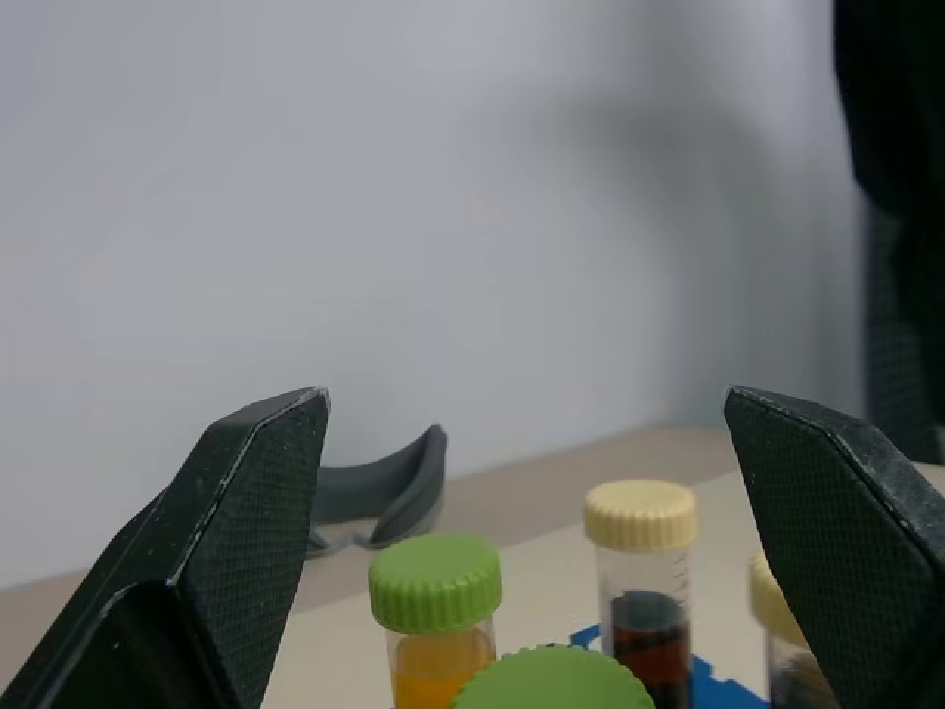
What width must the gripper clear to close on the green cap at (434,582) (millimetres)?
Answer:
Around 34 mm
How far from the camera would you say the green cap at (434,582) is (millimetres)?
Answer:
Around 147 mm
